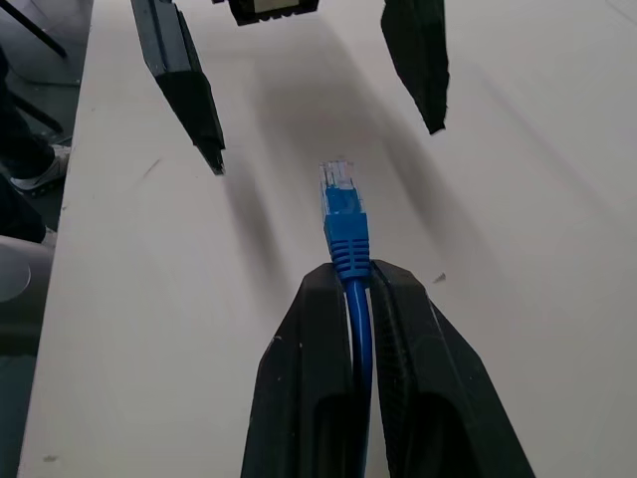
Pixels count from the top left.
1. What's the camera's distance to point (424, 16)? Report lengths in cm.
~12.8cm.
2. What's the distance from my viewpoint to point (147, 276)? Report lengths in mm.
~175mm.
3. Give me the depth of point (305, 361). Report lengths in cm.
~6.3cm.
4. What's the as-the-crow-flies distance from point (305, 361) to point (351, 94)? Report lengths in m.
~0.209m.
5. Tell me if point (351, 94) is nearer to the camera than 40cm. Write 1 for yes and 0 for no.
1
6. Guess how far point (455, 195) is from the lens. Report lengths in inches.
~7.9in.
